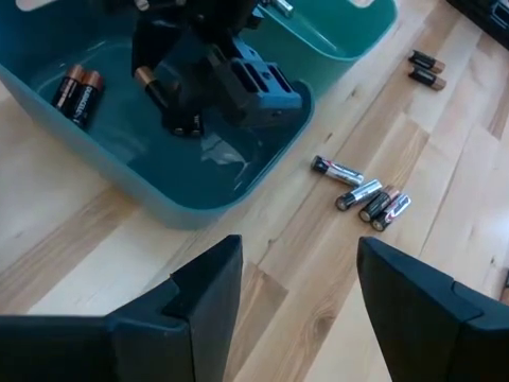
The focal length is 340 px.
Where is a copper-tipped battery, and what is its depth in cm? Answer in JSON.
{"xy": [420, 58], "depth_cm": 44.5}
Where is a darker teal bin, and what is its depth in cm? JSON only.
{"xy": [189, 176], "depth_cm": 27.7}
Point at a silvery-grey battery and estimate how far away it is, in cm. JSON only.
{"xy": [368, 190], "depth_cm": 32.0}
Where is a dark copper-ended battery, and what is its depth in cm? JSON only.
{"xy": [64, 100], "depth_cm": 25.8}
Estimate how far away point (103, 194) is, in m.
0.252
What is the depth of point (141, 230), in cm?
25.1
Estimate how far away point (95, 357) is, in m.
0.036
